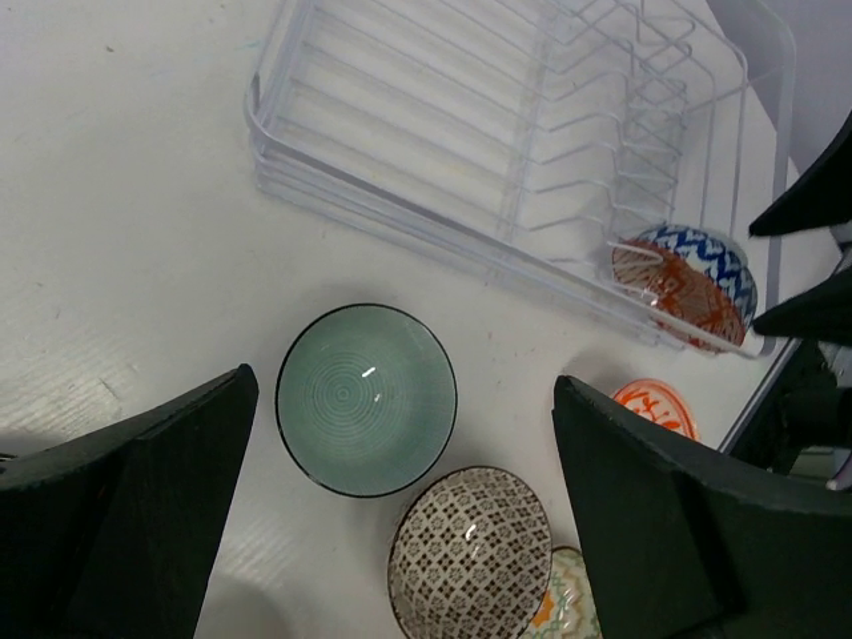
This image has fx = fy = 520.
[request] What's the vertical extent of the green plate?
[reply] The green plate rises 54 mm from the tabletop.
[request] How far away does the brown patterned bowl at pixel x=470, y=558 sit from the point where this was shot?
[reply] The depth of the brown patterned bowl at pixel x=470, y=558 is 344 mm.
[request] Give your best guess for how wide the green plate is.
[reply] The span of the green plate from edge to edge is 110 mm.
